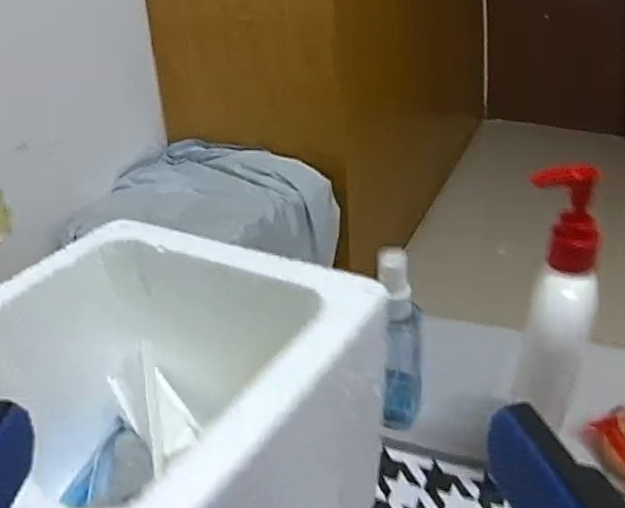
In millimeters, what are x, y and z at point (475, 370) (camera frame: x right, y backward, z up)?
(130, -416, -91)

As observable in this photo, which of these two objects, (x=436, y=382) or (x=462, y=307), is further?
(x=462, y=307)

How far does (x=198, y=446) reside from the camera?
0.530ft

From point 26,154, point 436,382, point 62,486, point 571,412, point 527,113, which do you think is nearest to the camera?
point 62,486

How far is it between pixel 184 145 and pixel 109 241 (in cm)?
136.8

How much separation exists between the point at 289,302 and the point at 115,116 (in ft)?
4.42

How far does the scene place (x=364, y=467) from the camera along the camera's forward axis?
0.27 m

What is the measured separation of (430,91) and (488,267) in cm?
77.1

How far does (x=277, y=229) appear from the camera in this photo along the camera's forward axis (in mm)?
1288

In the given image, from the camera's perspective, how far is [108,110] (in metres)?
1.40

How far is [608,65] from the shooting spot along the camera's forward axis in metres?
3.10

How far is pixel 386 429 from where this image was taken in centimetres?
37.1

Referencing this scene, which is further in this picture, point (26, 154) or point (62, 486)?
point (26, 154)

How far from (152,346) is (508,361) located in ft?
0.91

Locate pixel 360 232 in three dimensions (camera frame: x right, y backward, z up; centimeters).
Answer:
(14.4, -162.7, 6.2)

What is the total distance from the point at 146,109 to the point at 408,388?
4.585 ft

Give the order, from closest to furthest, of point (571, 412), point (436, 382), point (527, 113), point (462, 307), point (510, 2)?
point (571, 412) → point (436, 382) → point (462, 307) → point (510, 2) → point (527, 113)

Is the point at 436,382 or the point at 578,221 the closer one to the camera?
the point at 578,221

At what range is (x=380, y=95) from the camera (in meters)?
1.62

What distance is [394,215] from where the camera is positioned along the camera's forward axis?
1920 mm

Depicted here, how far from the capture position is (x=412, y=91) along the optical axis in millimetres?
1937

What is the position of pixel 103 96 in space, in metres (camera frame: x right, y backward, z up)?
(-0.558, -1.365, 0.427)

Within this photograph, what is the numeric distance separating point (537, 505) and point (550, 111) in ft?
12.59
